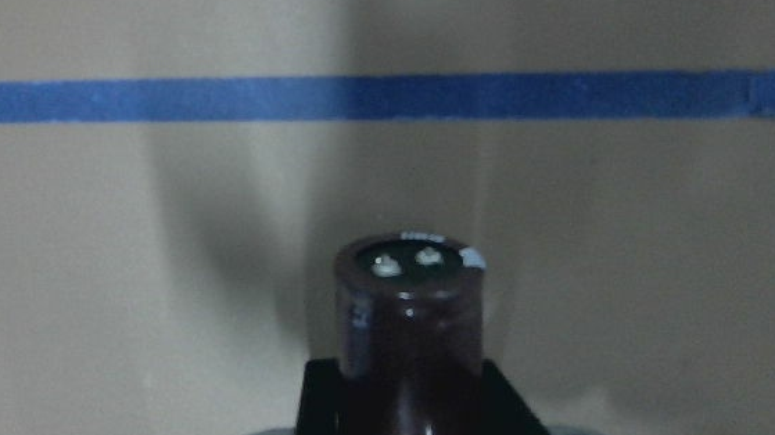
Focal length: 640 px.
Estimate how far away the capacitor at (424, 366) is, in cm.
13.2
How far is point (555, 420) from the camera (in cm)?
13.2
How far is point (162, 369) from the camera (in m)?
0.18
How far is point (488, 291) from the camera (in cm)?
16.2
